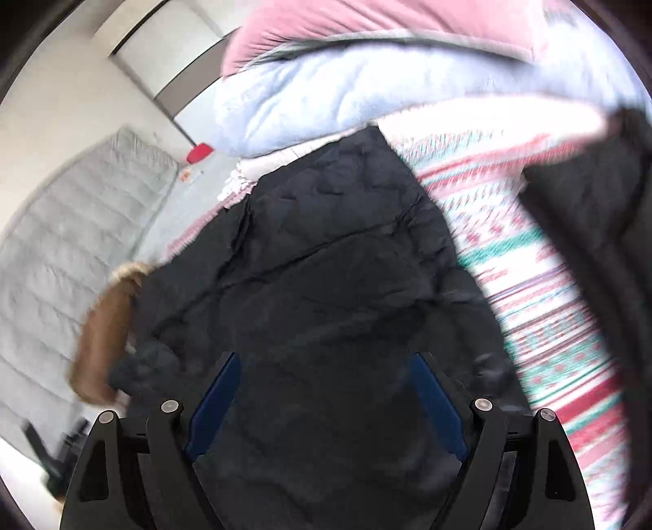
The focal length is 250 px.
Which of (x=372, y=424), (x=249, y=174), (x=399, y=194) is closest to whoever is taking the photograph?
(x=372, y=424)

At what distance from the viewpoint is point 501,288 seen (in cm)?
18.2

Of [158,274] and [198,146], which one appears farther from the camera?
[198,146]

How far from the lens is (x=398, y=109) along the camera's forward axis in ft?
0.995

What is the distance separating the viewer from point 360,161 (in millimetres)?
312

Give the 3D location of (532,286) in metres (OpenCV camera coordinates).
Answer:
(0.177, -0.001, 0.166)

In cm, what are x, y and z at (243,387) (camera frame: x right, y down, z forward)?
(-8.7, 10.4, 23.8)

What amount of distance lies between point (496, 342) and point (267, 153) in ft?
1.684

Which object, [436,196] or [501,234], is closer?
[501,234]

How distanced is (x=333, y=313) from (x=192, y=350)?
0.226m

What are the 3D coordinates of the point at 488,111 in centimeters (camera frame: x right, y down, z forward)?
(22.9, -25.0, 23.8)

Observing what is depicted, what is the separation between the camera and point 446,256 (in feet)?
0.686

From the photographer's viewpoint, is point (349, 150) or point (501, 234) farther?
point (349, 150)

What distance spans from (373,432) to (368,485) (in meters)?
0.042

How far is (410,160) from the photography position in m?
0.327

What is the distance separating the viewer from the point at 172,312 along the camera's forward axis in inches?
15.10

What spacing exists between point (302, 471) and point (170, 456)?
0.154 meters

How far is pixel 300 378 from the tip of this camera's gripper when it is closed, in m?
0.094

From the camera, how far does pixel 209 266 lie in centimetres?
37.8

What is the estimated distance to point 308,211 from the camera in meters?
0.316

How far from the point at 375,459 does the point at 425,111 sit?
0.427 m

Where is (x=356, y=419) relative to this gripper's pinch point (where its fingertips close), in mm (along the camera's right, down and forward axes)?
(20, 60, 37)

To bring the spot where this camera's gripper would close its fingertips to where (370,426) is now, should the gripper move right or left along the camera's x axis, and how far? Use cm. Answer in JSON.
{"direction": "right", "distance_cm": 2.9}

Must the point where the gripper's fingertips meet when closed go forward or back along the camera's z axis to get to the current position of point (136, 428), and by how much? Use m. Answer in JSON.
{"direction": "back", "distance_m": 0.074}

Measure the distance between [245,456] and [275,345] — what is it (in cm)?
11.7

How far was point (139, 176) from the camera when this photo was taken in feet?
3.314

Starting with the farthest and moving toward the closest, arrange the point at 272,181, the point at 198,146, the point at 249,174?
1. the point at 198,146
2. the point at 249,174
3. the point at 272,181
